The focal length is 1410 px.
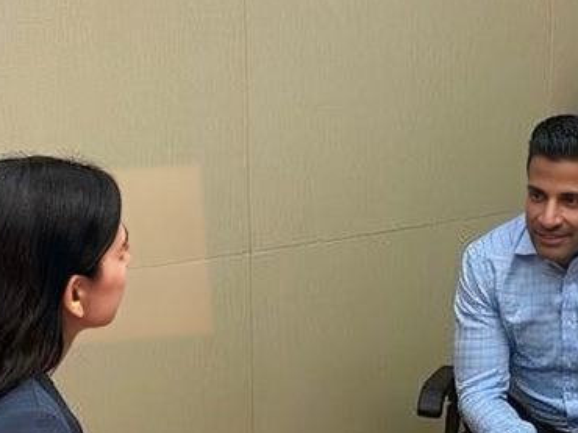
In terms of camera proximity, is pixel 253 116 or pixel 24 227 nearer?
pixel 24 227

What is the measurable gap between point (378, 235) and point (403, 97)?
1.14ft

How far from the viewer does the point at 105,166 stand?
10.0ft

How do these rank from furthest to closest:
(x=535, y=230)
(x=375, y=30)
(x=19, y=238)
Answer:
(x=375, y=30) → (x=535, y=230) → (x=19, y=238)

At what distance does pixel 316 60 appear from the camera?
3.33 m

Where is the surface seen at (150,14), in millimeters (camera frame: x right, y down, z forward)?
(-293, -430, 3079)

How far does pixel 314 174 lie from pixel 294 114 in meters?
0.15

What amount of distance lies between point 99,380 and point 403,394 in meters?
0.90

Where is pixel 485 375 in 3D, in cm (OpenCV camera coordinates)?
(40, 33, 288)

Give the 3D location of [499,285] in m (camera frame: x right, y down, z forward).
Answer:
(0.44, 0.14, 2.90)

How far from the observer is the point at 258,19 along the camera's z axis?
127 inches

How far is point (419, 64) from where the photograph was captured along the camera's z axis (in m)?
3.51

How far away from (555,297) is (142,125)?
966mm

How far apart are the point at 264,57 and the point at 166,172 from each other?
0.36 m

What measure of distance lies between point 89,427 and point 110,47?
0.83 metres

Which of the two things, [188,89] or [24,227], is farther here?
[188,89]

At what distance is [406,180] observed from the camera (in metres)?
3.55

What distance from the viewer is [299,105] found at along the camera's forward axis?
3.33 meters

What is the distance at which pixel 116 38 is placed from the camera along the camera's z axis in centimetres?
304

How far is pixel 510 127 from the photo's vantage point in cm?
372

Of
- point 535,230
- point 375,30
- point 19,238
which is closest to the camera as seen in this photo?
point 19,238

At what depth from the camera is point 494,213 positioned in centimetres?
374

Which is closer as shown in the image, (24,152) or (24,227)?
(24,227)
